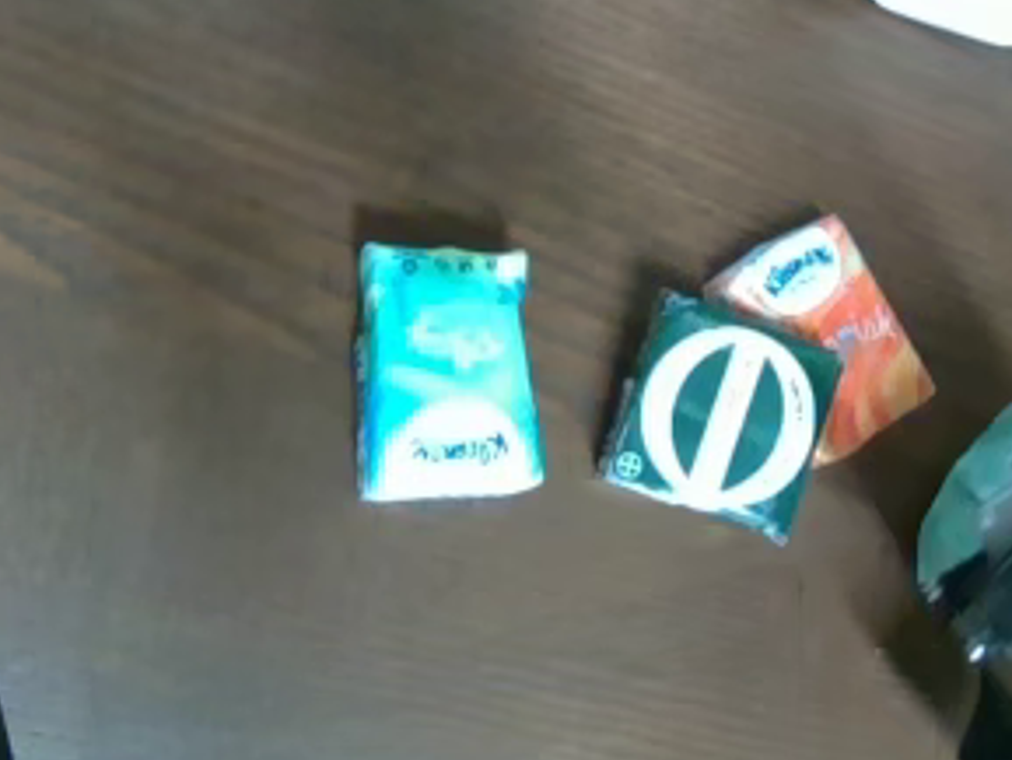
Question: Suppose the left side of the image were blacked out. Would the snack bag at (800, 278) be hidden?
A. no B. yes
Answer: A

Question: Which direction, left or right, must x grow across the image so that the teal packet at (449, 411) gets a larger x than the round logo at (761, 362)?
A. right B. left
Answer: B

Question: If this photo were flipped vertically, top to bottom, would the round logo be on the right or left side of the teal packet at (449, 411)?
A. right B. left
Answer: A

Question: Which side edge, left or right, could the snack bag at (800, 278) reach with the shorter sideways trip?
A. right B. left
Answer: A

